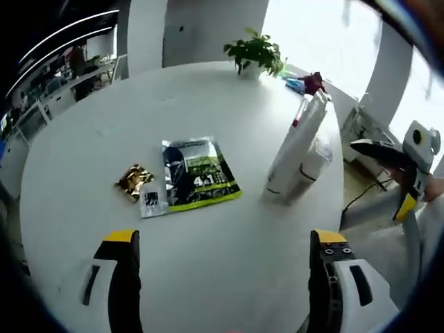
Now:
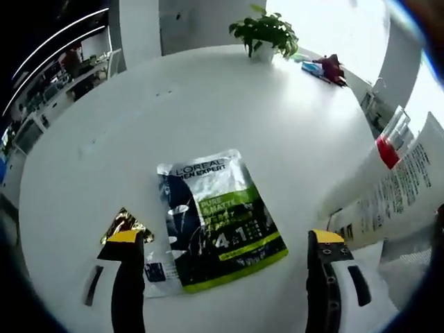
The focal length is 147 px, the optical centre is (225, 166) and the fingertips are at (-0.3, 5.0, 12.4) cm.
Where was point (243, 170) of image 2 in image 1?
[216, 146]
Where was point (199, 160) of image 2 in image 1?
[189, 140]
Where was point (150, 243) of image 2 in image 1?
[152, 181]
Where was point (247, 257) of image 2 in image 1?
[213, 192]
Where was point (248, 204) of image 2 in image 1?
[216, 163]
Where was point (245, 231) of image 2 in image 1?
[213, 177]
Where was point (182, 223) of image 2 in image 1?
[174, 170]
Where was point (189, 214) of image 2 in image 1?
[180, 166]
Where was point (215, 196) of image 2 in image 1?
[197, 157]
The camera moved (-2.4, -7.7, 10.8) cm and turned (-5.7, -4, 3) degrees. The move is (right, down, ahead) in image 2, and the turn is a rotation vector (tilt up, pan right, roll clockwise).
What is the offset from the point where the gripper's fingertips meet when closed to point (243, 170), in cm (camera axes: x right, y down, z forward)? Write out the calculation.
Same point in image 1: (216, 146)
Lens distortion: small
Without the rotation = (216, 146) rotated by (5.7, 4, -3) degrees = (225, 131)
Disparity in y = 131 - 170 = -39 px
Pixels from centre = 131 - 166 = -35 px
Depth = (focal length * move down - pixels from centre * move ahead) / disparity = (147 * (-7.7) - (-35) * 10.8) / (-39) = (-1131.9 - (-378)) / (-39) = -753.9 / (-39) = 19.3 cm
Right of the camera = (x - centre x) * depth / focal length = (243 - 225) * 19.3 / 147 = 2.4 cm
Down from the camera = (y - centre y) * depth / focal length = (170 - 166) * 19.3 / 147 = 0.5 cm
Offset = (right, down, depth) - fingertips = (2.4, 0.5, 19.3) - (-0.3, 5.0, 12.4) = (2.7, -4.5, 6.9) cm
If I closed now, would that point be between the fingertips? no
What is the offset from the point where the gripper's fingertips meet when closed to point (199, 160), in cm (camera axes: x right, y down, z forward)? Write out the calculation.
Same point in image 1: (189, 140)
Lens distortion: small
Without the rotation = (189, 140) rotated by (5.7, 4, -3) degrees = (197, 127)
Disparity in y = 127 - 160 = -33 px
Pixels from centre = 127 - 166 = -39 px
Depth = (focal length * move down - pixels from centre * move ahead) / disparity = (147 * (-7.7) - (-39) * 10.8) / (-33) = (-1131.9 - (-421.2)) / (-33) = -710.7 / (-33) = 21.5 cm
Right of the camera = (x - centre x) * depth / focal length = (199 - 225) * 21.5 / 147 = -3.8 cm
Down from the camera = (y - centre y) * depth / focal length = (160 - 166) * 21.5 / 147 = -0.9 cm
Offset = (right, down, depth) - fingertips = (-3.8, -0.9, 21.5) - (-0.3, 5.0, 12.4) = (-3.5, -5.9, 9.1) cm
If I closed now, would that point be between the fingertips? no
